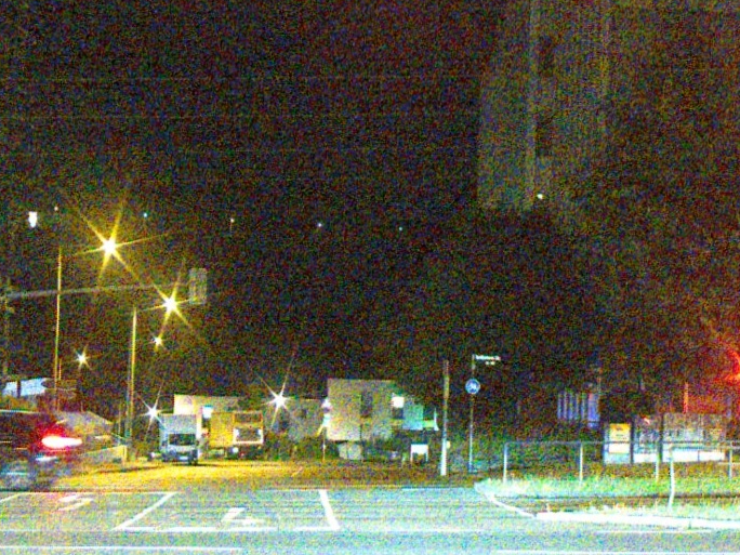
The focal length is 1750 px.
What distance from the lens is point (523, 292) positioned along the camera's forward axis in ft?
191

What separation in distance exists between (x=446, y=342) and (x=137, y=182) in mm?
28947

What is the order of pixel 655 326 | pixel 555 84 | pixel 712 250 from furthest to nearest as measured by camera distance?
pixel 555 84 > pixel 655 326 > pixel 712 250

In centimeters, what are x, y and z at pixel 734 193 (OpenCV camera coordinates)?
(1156, -254, 5547)

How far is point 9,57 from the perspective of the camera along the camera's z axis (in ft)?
266

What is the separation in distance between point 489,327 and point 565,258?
12.5 feet

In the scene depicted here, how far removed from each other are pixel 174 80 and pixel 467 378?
1276 inches

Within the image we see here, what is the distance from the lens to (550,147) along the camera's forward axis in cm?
7907

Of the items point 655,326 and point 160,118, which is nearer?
point 160,118

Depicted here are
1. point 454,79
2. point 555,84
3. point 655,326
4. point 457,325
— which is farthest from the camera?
point 555,84

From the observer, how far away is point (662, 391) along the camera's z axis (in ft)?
207

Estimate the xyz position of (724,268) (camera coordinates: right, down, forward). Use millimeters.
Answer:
(10670, -265, 52423)

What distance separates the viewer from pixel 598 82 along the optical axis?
63.8 meters

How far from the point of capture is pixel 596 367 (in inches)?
2489

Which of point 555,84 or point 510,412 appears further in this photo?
point 555,84

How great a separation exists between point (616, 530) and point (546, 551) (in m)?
3.30

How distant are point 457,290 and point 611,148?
7.90 metres

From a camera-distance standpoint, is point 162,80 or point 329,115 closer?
point 162,80

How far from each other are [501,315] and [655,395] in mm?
8155

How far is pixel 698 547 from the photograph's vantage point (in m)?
20.4

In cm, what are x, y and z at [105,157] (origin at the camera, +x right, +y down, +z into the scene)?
(-418, -180, 2802)

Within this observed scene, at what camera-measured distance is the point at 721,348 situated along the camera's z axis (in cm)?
5107

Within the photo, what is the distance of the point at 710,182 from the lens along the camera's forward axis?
52.9 m
